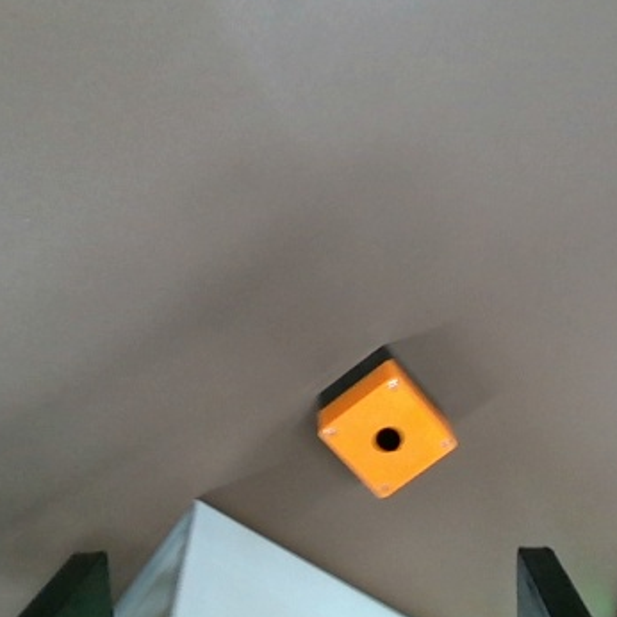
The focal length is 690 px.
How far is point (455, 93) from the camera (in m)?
0.493
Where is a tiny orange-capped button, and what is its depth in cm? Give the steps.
Location: (380, 425)
Edge pixels: (342, 378), (420, 473)
Size in the image = √((420 − 342)² + (473 − 378)²) = 123 px
True size ≈ 9.4 cm
Distance = focal length × true size ÷ size in the image = 690 × 9.4 ÷ 123 = 52.7 cm
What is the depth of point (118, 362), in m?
0.543
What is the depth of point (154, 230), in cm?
51.2
